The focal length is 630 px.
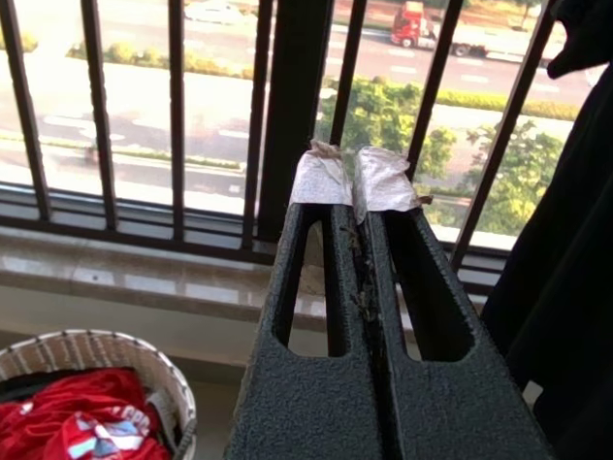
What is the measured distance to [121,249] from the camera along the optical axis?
1.220 meters

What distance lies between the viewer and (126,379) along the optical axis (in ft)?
3.066

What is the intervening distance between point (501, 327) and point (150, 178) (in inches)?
28.56

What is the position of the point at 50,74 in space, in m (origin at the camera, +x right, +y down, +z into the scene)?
(-0.425, -0.260, 1.021)

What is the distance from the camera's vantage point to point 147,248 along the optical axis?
1219 mm

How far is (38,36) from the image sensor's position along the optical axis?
0.974 metres

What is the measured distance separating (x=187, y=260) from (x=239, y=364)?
24.9 cm

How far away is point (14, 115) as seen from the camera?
1098 millimetres

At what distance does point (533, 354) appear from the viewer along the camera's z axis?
583 millimetres

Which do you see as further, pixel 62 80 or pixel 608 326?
pixel 62 80

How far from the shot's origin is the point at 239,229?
1.187m

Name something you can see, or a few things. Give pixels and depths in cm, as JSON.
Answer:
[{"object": "laundry basket", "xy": [50, 357], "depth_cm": 98.9}]

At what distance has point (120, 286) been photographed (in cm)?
117.6

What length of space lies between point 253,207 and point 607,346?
0.715 meters

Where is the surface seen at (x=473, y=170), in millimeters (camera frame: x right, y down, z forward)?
(278, -101, 1042)

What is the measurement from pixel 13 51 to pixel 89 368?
0.523 metres

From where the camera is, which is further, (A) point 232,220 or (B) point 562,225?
(A) point 232,220

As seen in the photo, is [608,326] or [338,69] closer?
[608,326]
